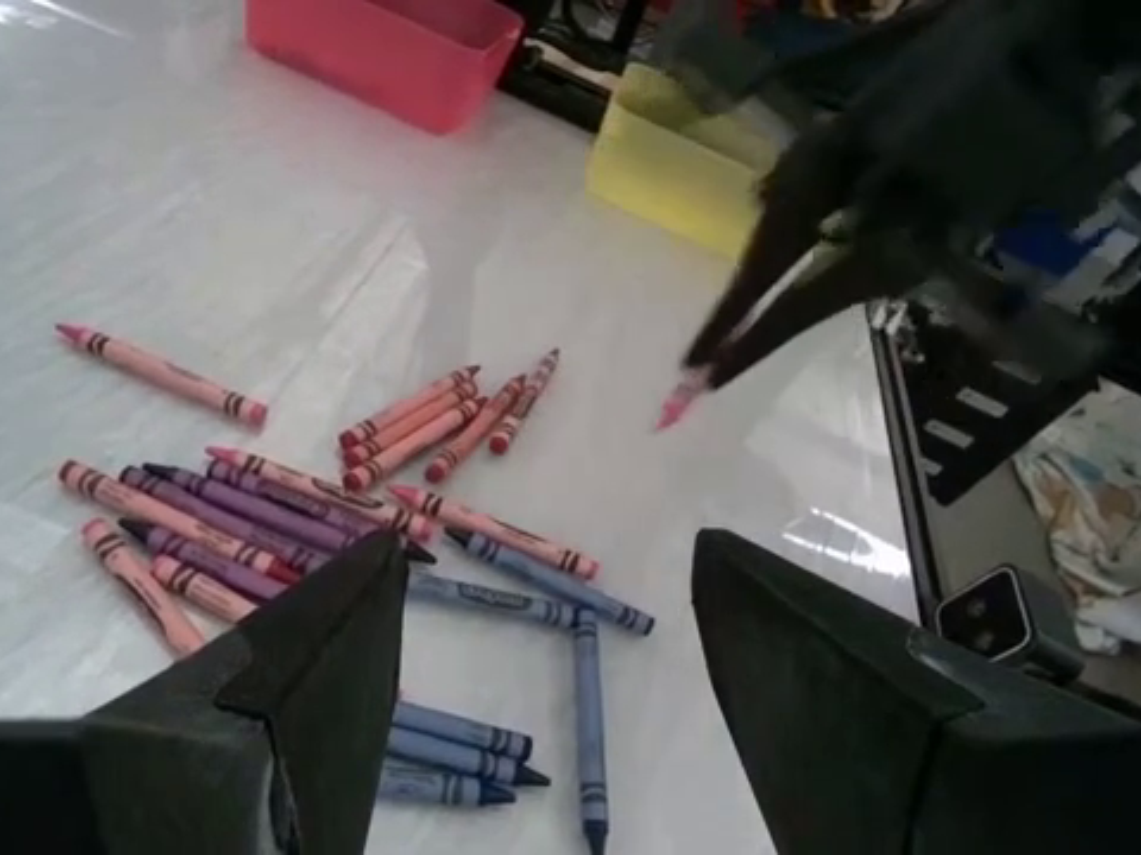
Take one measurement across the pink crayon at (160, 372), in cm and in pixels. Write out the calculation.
Actual size ~ 9.5 cm
Edge pixels: (55, 326), (264, 418)
Apparent size = sqrt((264 - 55)**2 + (418 - 326)**2) = 228 px
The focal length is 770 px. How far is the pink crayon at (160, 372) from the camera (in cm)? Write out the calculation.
Depth = focal length * actual size / apparent size = 770 * 9.5 / 228 = 32.1 cm
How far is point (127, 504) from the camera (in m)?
0.268
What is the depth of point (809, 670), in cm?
7.5
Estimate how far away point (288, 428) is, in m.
0.328
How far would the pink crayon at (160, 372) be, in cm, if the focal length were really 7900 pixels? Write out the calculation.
Depth = focal length * actual size / apparent size = 7900 * 9.5 / 228 = 329.2 cm
